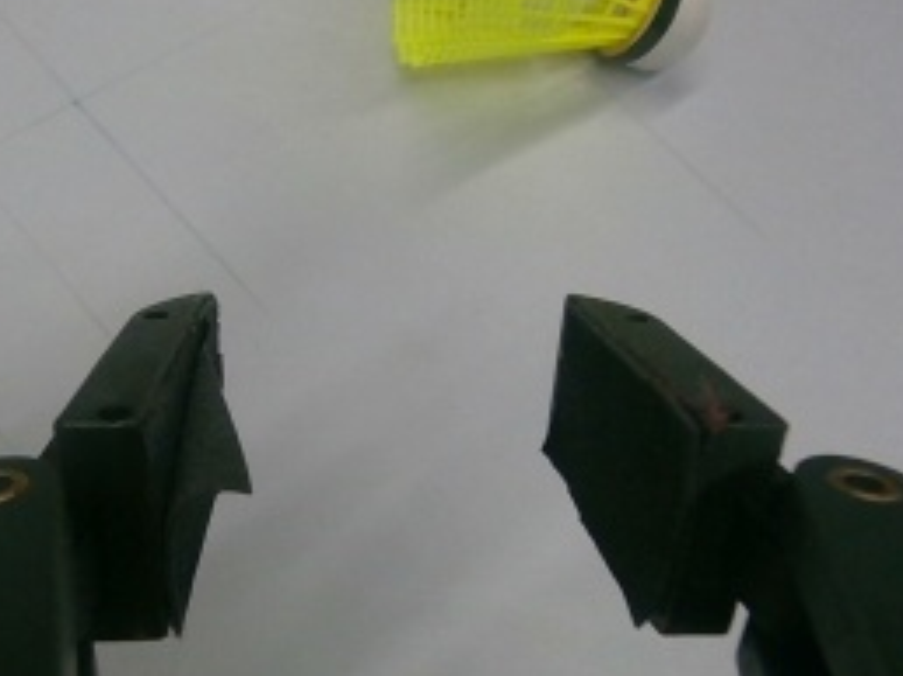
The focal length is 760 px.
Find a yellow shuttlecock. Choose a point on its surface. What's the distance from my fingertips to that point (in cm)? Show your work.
Where the fingertips would meet: at (384, 373), depth ≈ 10.8 cm
Yellow shuttlecock: at (460, 22), depth ≈ 20.0 cm
Forward = object depth − fingertip depth = 20.0 − 10.8 = 9.2 cm
Right of the fingertips ≈ 2.4 cm
Down from the fingertips ≈ -9.7 cm
Distance = √(forward² + right² + down²) = √(9.2² + 2.4² + (-9.7)²) = 13.6 cm
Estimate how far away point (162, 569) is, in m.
0.08
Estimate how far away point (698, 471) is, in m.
0.08
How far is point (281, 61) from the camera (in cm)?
20.1
